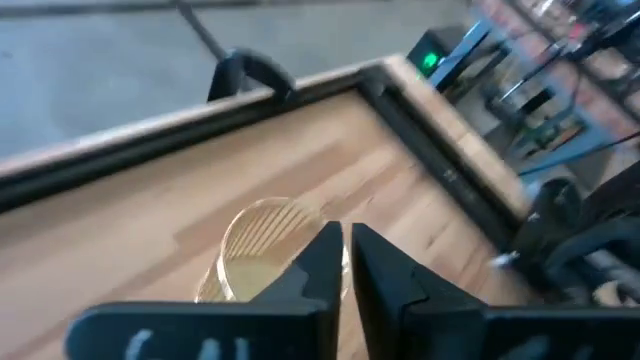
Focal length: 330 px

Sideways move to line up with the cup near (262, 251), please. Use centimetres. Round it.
left by 6
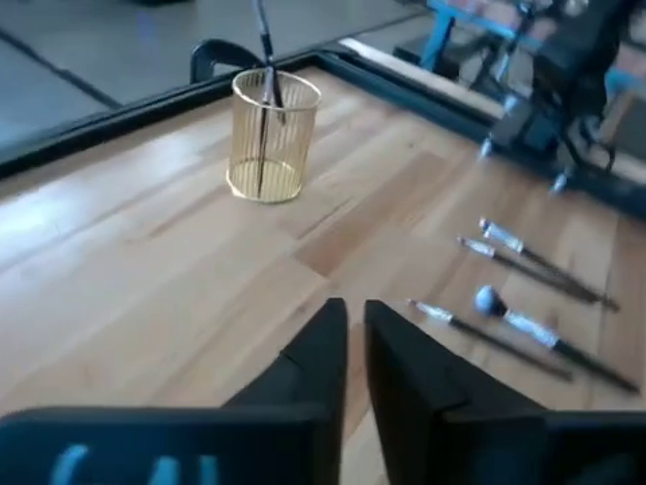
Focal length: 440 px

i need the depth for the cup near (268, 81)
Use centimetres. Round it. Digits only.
38
